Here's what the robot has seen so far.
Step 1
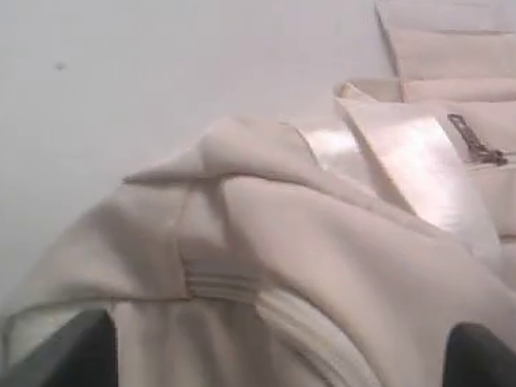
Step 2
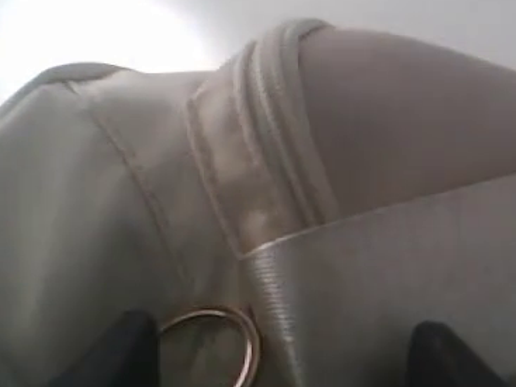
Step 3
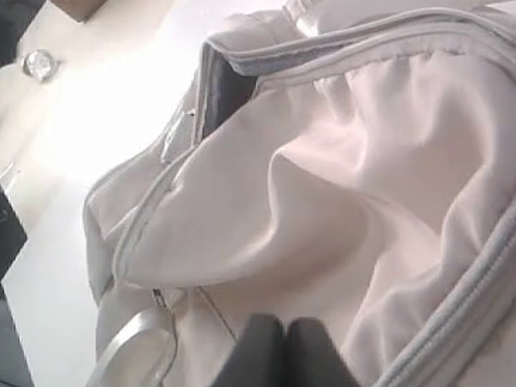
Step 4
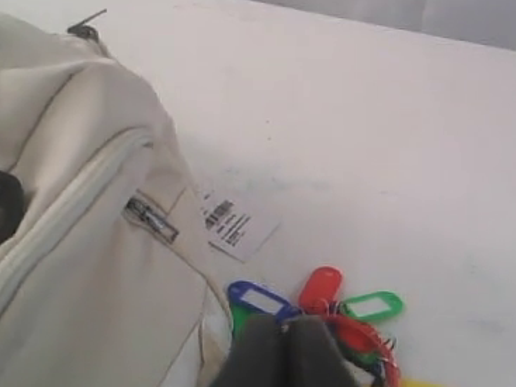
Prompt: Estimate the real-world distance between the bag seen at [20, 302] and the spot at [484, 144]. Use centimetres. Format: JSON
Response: {"estimate_cm": 44.9}

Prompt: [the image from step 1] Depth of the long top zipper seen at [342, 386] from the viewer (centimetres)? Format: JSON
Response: {"estimate_cm": 16.2}

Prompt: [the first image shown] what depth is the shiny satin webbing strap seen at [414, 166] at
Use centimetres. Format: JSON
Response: {"estimate_cm": 26.2}

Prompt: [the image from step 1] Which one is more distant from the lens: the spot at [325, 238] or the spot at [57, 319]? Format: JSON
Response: {"estimate": "spot at [57, 319]"}

